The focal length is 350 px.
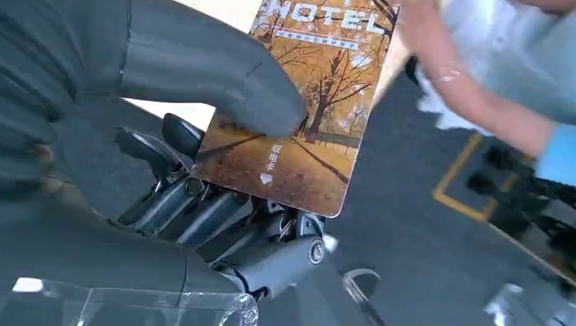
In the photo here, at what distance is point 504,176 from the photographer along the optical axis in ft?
6.991

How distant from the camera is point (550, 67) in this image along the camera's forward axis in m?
0.684

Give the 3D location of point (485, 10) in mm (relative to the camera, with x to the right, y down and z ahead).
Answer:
(431, -332, 758)

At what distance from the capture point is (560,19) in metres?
0.715

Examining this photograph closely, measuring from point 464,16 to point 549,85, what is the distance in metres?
0.231

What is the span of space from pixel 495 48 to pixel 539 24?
3.55 inches

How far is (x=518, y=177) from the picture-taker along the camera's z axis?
209.4 centimetres

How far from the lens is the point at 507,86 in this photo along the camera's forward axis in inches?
30.28

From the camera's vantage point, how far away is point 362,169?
1666 millimetres

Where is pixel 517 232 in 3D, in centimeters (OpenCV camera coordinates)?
(136.5, 41.2, 204.3)

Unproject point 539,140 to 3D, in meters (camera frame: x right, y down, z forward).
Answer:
(0.448, -0.041, 0.613)

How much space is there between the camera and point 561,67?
0.667m

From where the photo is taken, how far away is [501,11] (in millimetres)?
778

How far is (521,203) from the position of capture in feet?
6.645
